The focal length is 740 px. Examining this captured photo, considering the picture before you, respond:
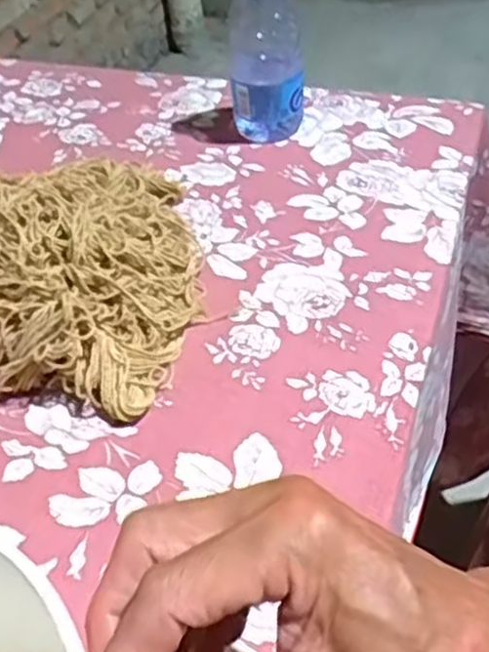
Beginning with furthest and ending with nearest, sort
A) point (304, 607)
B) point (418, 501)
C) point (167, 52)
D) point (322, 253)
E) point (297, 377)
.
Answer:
1. point (167, 52)
2. point (418, 501)
3. point (322, 253)
4. point (297, 377)
5. point (304, 607)

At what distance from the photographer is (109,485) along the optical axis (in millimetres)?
433

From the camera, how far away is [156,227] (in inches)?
20.74

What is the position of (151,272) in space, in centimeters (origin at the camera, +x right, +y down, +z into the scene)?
(-6.3, -3.6, 50.6)

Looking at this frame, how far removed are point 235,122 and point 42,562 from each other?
0.417 m

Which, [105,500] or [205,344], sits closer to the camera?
[105,500]

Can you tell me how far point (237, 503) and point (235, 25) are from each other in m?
0.484

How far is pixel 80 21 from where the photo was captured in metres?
2.071

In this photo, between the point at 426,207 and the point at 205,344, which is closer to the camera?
the point at 205,344

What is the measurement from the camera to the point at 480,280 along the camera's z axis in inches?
30.97

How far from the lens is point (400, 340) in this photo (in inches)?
19.14

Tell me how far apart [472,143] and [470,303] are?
20.3 centimetres

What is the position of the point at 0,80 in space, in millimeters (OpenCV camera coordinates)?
(-264, -265, 788)

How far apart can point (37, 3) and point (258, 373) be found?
1733 mm

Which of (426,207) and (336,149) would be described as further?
(336,149)

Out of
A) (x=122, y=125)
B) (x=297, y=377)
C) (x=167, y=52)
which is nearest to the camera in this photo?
(x=297, y=377)

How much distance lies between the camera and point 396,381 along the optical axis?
46.6 cm

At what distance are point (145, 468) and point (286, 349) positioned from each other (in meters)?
0.120

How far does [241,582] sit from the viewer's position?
220mm

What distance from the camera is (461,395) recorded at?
969 mm

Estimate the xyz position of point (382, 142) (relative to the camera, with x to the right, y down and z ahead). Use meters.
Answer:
(0.122, -0.162, 0.646)

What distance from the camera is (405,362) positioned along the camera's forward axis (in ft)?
1.559
